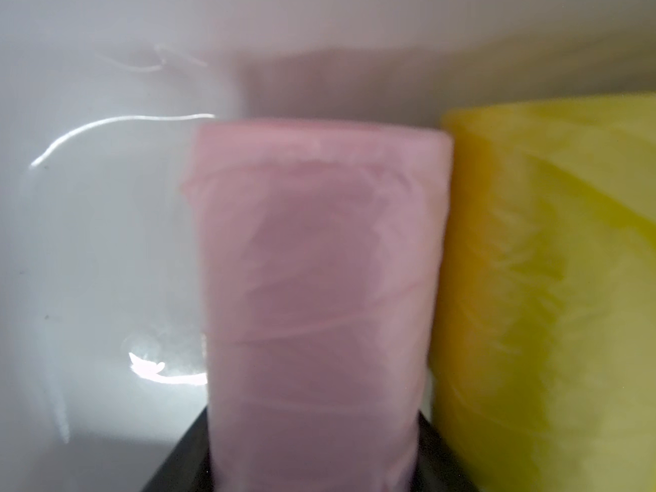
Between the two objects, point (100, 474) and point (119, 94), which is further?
point (100, 474)

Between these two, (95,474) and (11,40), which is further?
(95,474)

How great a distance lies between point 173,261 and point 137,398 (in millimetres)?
47

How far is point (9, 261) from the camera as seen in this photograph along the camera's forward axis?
89 millimetres

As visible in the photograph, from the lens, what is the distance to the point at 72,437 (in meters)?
0.109

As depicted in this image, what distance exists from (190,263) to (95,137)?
0.039m

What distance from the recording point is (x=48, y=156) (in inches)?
3.21

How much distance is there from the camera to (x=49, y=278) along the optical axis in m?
0.092

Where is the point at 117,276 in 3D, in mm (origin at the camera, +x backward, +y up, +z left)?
(-94, -8, 61)

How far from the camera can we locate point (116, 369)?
4.06 inches

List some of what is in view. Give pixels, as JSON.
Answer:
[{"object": "yellow roll", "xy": [578, 277]}]

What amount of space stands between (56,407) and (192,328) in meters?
0.053

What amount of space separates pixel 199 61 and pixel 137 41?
15 mm

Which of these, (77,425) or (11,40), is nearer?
(11,40)

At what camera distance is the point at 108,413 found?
108 mm

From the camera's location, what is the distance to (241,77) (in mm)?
82

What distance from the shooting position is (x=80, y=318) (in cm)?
9.7

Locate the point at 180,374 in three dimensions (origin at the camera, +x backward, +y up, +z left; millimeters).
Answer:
(-106, -38, 47)
